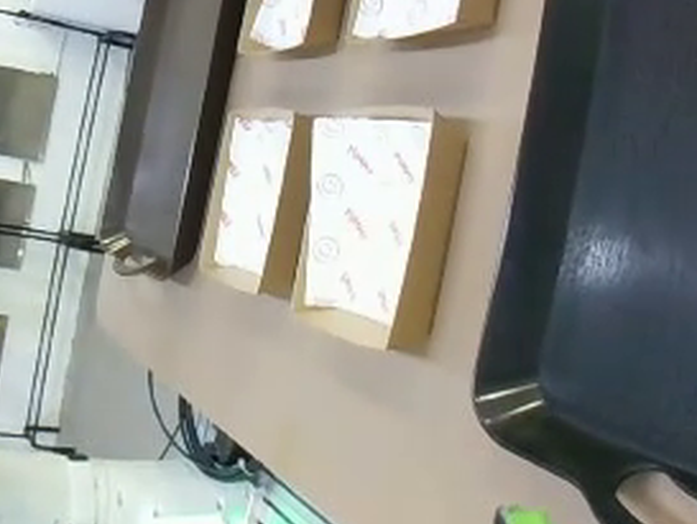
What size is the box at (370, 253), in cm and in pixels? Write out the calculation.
Actual size ~ 15.4 cm
Edge pixels: (355, 344), (395, 107)
Apparent size = sqrt((395 - 355)**2 + (344 - 107)**2) = 240 px
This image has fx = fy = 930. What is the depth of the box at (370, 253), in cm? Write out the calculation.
Distance = focal length * actual size / apparent size = 930 * 15.4 / 240 = 59.7 cm
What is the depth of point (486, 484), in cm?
47.3
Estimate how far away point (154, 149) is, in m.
1.056
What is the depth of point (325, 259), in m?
0.634
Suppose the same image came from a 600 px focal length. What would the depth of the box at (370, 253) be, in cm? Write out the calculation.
Distance = focal length * actual size / apparent size = 600 * 15.4 / 240 = 38.5 cm
